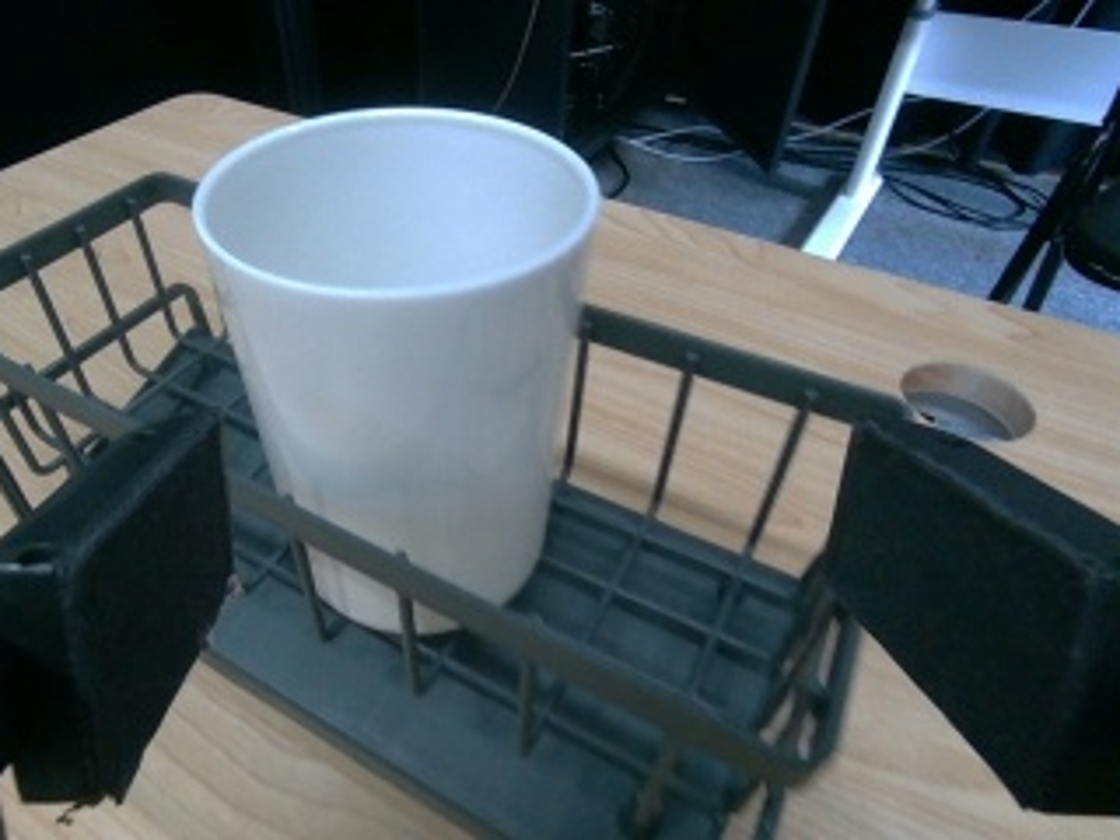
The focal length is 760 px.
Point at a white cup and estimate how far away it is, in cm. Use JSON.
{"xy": [397, 218], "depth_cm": 17.5}
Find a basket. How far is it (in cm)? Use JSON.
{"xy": [628, 701], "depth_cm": 11.9}
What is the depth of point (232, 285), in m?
0.12
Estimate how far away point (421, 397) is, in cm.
12.8
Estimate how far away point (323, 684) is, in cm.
20.8
